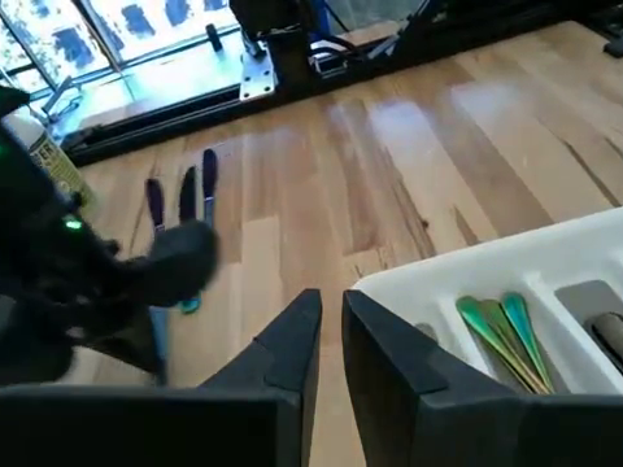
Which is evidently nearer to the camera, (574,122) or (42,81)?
(574,122)

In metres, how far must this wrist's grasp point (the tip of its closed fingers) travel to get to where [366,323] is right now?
0.028

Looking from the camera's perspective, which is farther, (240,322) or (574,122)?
(574,122)

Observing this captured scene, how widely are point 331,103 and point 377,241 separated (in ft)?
0.884

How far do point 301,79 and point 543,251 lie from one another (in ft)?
1.345

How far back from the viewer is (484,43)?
0.580 meters

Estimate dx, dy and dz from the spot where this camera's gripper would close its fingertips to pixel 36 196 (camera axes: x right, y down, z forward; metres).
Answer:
(-0.157, -0.041, 0.115)

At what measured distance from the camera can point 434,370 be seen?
6.4 cm

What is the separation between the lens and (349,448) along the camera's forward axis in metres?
0.270

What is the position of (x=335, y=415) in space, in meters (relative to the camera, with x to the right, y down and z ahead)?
(0.016, 0.124, 0.285)

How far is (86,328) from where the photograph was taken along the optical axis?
9.63 inches

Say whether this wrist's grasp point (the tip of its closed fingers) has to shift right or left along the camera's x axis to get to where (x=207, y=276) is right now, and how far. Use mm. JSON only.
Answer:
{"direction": "left", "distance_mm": 73}

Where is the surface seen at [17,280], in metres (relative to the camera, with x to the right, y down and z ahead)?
(-0.165, 0.027, 0.227)

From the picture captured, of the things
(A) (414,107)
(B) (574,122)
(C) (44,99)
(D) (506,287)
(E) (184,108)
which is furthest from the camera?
(C) (44,99)

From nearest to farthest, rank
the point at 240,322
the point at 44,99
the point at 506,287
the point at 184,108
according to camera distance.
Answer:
1. the point at 506,287
2. the point at 240,322
3. the point at 184,108
4. the point at 44,99

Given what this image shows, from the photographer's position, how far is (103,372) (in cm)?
35.6

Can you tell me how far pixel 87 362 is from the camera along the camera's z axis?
0.370 m

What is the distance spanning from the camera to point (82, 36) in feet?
9.630

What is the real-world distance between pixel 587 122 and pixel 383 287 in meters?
0.299

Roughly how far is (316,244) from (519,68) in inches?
13.75

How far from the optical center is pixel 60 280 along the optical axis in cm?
23.6

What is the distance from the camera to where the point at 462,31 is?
1.911ft

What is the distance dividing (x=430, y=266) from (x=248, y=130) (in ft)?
1.236

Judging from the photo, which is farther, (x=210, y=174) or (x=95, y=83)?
(x=95, y=83)

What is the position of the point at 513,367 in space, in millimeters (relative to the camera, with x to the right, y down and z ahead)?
(126, 84, 267)

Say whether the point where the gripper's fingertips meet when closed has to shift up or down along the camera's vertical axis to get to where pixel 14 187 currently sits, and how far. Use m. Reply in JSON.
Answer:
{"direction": "up", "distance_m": 0.045}

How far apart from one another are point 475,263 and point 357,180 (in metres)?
0.189
